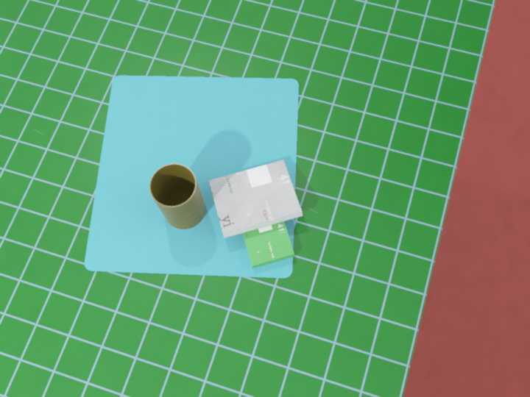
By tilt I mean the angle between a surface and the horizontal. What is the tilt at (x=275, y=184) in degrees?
About 12°
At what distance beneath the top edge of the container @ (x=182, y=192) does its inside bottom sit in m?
About 0.08 m
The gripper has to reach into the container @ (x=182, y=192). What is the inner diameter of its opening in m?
About 0.05 m
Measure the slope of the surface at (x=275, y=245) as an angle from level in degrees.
About 0°
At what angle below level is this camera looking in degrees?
About 69°
